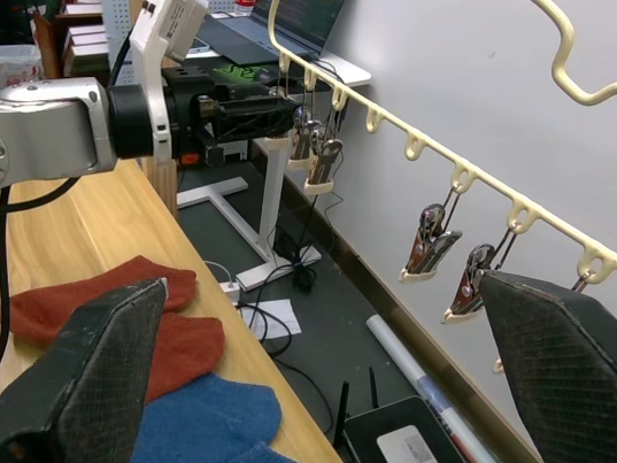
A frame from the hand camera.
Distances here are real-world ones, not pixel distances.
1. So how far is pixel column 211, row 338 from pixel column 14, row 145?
Around 26.0 cm, point to point.
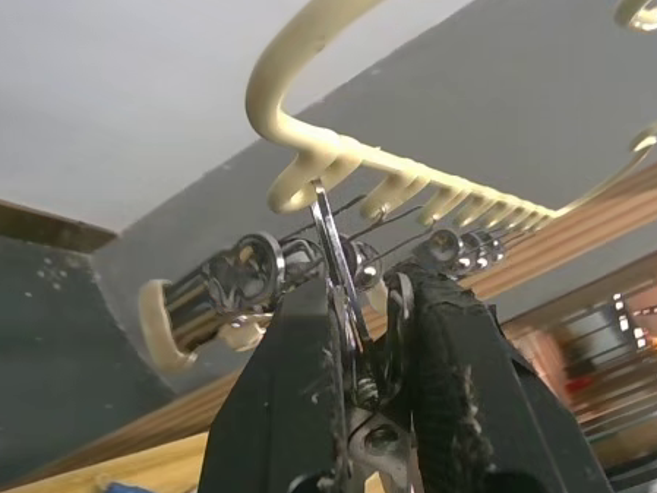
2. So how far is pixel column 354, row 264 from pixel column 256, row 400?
Around 5.0 cm, point to point.
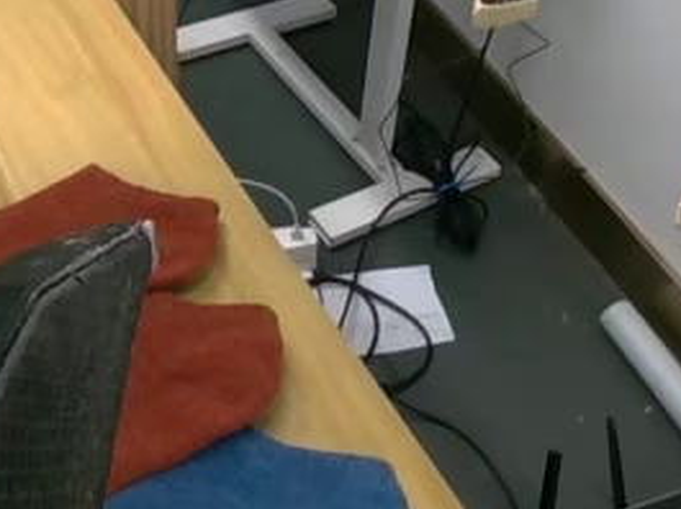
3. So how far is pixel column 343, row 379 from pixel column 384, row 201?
Around 89.8 cm, point to point.
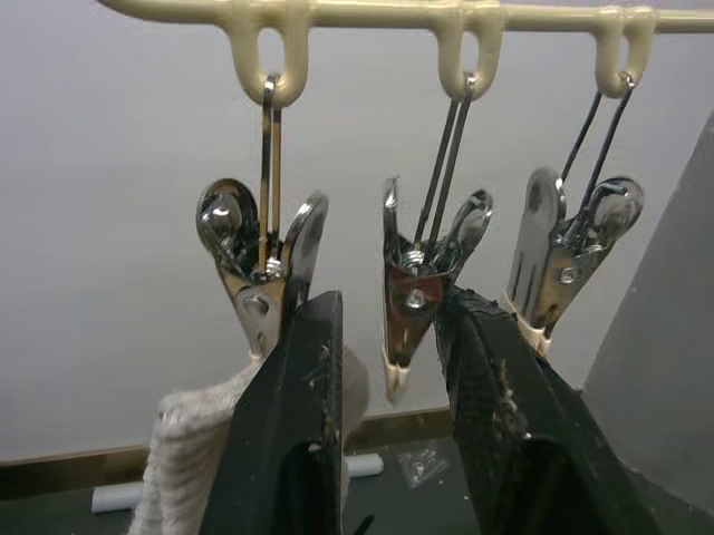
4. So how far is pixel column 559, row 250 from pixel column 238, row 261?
Around 8.0 cm, point to point.
